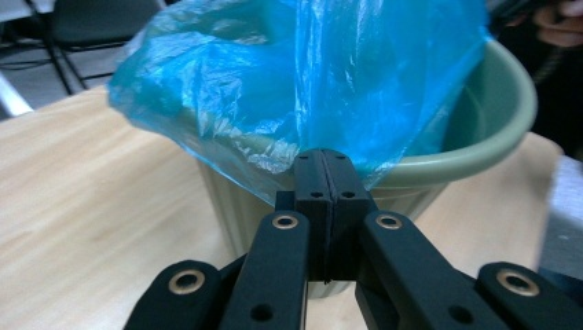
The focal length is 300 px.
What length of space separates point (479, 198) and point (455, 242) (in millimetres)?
82

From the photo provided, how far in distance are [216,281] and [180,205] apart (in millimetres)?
286

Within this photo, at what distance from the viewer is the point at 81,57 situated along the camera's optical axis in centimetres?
161.4

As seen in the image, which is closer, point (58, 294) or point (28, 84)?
point (58, 294)

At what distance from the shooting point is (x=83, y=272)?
0.266 meters

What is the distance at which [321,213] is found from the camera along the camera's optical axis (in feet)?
0.263

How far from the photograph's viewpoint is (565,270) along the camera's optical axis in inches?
37.60

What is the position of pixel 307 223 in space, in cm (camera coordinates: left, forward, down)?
(-0.4, 7.2, 1.4)

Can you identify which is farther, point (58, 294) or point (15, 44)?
point (15, 44)

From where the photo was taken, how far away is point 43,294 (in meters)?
0.251

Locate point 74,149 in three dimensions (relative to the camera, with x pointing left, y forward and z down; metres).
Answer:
(0.267, 0.365, -0.020)

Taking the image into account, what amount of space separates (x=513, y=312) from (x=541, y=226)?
0.389m

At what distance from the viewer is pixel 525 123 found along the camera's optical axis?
0.511ft

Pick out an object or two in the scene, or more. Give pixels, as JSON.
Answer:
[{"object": "bag", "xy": [310, 76]}]

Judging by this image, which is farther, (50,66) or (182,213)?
(50,66)

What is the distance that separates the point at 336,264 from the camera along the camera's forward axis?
0.083 meters

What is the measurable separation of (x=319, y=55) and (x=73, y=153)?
1.142 ft

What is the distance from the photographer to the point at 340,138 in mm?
140
